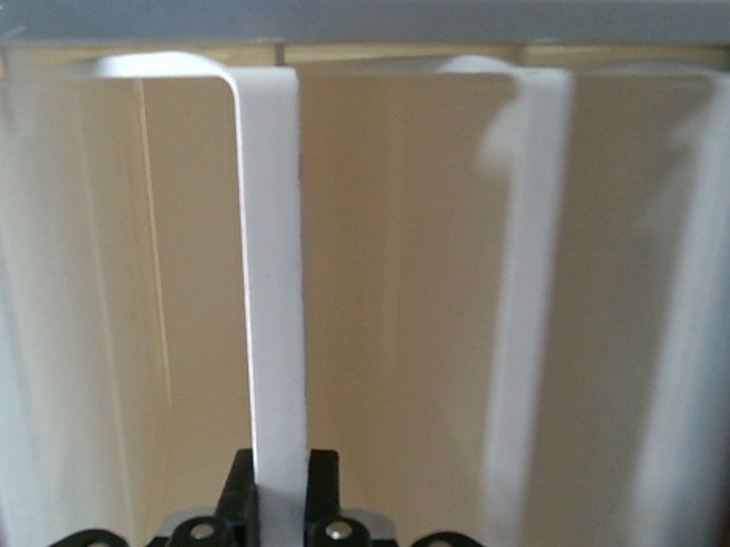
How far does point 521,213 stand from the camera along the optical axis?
0.154 m

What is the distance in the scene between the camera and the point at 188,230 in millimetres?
399

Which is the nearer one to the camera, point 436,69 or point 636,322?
point 436,69

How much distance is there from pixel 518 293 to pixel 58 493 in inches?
5.37

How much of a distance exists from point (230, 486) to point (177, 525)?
0.017 metres

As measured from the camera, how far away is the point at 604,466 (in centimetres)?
23.7

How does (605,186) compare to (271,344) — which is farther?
(605,186)

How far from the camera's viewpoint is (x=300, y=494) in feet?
0.461

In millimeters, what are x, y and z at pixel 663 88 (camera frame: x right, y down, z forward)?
(88, -55, 184)

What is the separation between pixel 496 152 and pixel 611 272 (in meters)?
0.085

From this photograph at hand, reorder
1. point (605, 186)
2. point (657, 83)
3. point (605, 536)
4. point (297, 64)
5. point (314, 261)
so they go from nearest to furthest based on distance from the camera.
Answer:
point (297, 64), point (657, 83), point (605, 186), point (605, 536), point (314, 261)

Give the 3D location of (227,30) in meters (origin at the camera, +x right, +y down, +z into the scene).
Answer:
(-0.030, -0.053, 0.130)

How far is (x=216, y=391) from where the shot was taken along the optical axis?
0.427 metres

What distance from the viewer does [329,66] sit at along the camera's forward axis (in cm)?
14.9

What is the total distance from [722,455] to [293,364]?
0.160 meters

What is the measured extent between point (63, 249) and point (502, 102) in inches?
5.37

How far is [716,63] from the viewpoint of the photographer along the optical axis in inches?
6.81

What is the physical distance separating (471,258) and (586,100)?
61mm

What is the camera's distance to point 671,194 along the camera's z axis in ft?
0.651

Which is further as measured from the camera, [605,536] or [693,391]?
[605,536]

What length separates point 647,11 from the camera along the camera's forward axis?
153 millimetres

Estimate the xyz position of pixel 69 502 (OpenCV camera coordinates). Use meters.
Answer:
(-0.087, 0.067, 0.171)

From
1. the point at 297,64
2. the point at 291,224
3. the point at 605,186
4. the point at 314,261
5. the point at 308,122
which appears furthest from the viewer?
the point at 314,261
